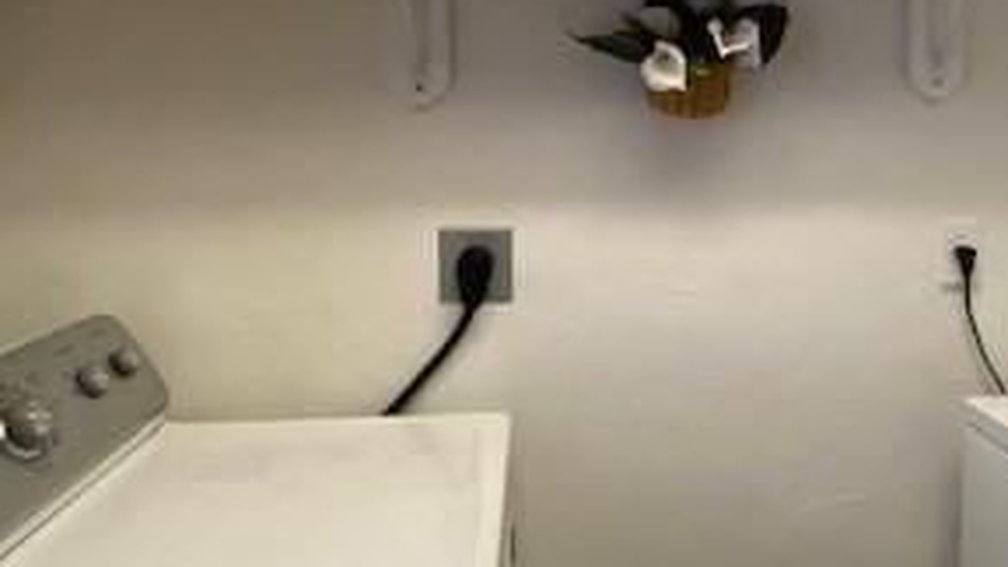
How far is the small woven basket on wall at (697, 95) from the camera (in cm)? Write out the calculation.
Opposite edges: (651, 108), (733, 68)
Physical span ≈ 12.8 cm
Span in pixels = sqrt((733 - 651)^2 + (108 - 68)^2) = 91 px
Focal length ≈ 970 px
Depth = focal length * physical span / span in pixels = 970 * 12.8 / 91 = 136.4 cm
